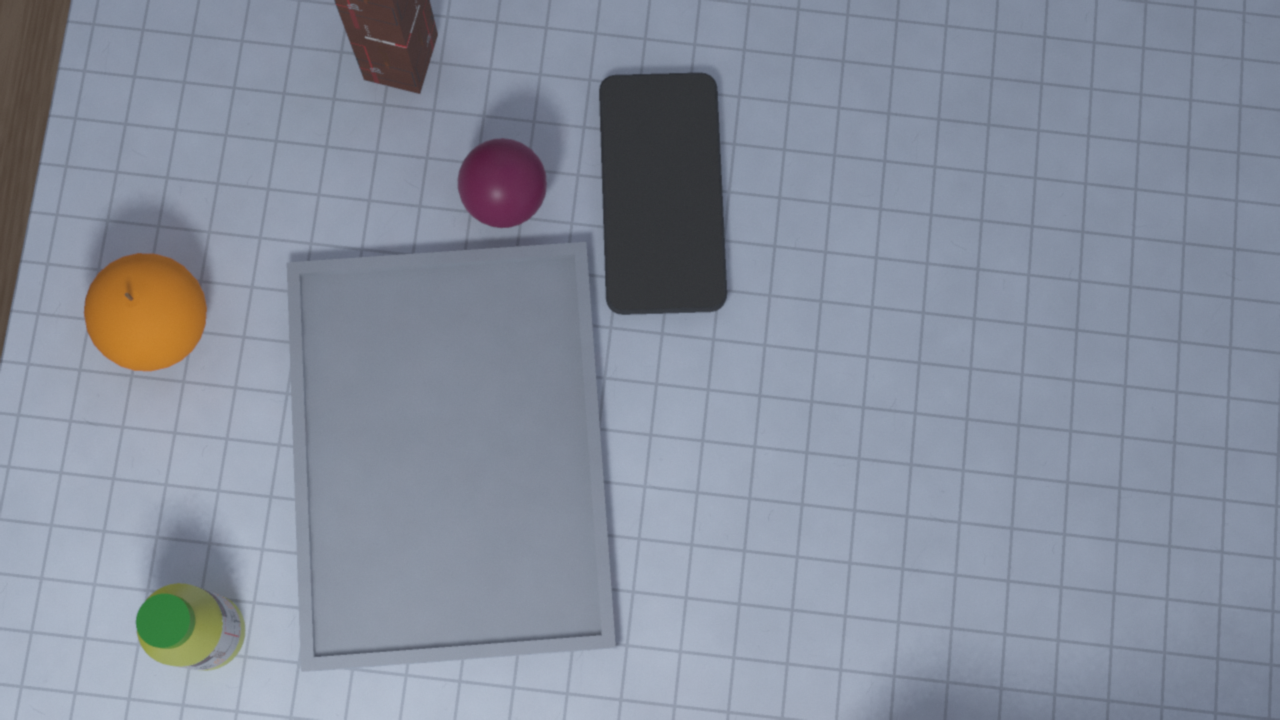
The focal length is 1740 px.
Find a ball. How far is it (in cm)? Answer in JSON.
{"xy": [502, 183], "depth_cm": 107.3}
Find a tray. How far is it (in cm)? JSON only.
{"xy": [447, 457], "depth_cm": 109.0}
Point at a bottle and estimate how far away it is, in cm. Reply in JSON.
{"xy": [190, 627], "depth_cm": 96.4}
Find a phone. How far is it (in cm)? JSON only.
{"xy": [662, 194], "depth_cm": 112.3}
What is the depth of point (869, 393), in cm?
110.6
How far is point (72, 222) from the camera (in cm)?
112.1
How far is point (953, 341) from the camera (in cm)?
111.4
